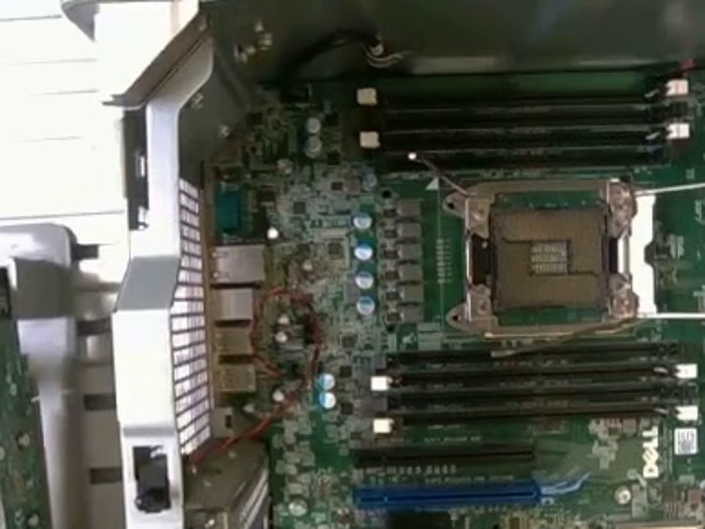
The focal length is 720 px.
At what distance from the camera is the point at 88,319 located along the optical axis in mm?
383

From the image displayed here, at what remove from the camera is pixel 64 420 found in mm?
376

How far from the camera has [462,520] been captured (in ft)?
1.159

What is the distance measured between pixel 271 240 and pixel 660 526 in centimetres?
24.3

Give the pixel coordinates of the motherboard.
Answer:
(329, 259)

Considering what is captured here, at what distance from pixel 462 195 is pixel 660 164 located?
0.099m

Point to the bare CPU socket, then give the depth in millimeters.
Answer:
[546, 249], 357 millimeters

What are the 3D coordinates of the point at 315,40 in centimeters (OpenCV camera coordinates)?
(-1.6, -9.4, 31.3)

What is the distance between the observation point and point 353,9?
283mm

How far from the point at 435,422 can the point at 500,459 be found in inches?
1.47

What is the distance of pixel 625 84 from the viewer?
36.1 cm

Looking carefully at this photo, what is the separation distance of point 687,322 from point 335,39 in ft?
0.717

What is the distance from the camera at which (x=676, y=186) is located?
1.177ft

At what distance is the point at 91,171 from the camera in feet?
1.271

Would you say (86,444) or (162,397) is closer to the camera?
(162,397)

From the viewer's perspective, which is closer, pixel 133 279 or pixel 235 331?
pixel 133 279

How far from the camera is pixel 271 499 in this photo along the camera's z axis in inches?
13.99

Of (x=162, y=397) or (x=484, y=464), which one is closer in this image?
(x=162, y=397)

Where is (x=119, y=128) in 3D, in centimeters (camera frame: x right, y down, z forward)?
(-7.2, -4.2, 22.7)
